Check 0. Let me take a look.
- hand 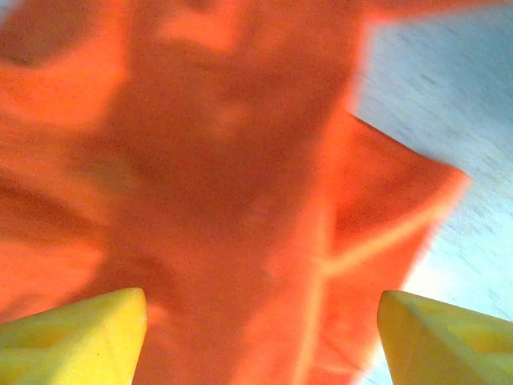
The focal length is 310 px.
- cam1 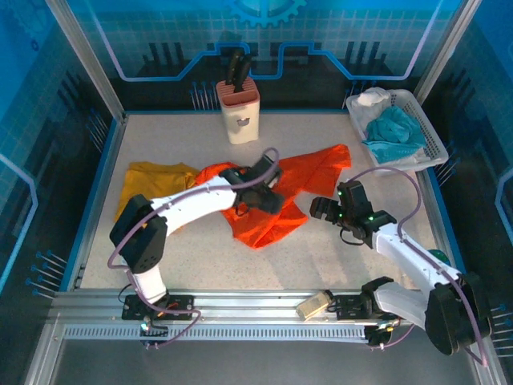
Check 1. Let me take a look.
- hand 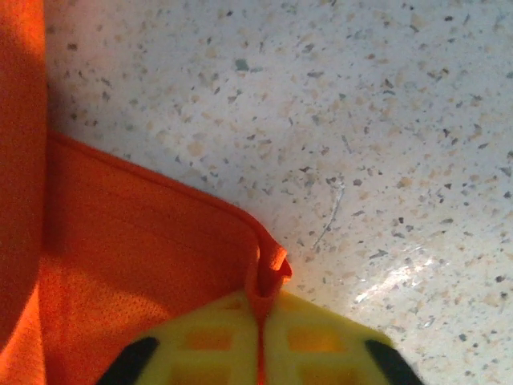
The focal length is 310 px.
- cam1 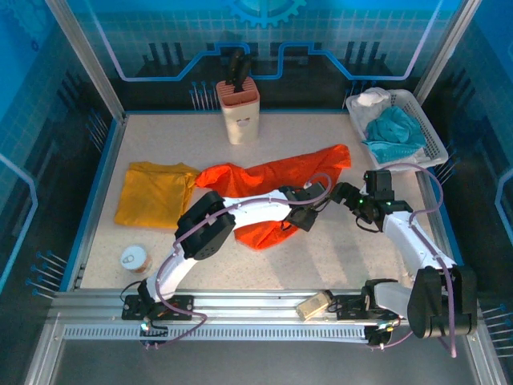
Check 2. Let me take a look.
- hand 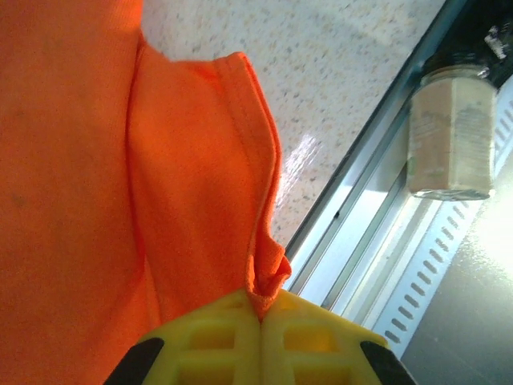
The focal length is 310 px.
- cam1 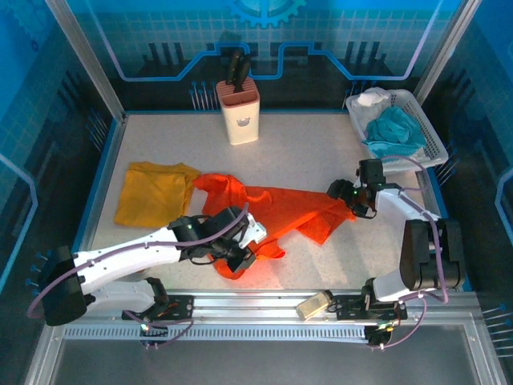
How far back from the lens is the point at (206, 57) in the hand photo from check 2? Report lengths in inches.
Around 7.8 inches.

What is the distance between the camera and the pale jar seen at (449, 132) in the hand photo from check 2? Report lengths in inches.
Around 8.5 inches.

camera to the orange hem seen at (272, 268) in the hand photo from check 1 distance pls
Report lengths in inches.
Around 3.5 inches.

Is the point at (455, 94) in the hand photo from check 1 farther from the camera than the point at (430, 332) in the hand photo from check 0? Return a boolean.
True

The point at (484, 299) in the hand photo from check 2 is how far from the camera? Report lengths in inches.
Around 11.2 inches.

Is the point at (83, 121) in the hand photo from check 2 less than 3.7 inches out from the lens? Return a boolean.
False

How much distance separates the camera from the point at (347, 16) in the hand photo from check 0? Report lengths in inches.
Around 6.8 inches.

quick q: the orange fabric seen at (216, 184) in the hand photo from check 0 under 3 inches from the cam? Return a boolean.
False

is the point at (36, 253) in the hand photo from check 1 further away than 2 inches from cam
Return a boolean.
True

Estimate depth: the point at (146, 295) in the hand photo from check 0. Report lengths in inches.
Around 6.9 inches.

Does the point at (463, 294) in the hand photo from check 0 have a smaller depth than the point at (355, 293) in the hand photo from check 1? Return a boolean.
False

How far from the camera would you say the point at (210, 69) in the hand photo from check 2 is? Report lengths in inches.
Around 7.1 inches.

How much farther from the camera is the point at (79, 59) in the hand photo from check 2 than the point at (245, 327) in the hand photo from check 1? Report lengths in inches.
3.6 inches.

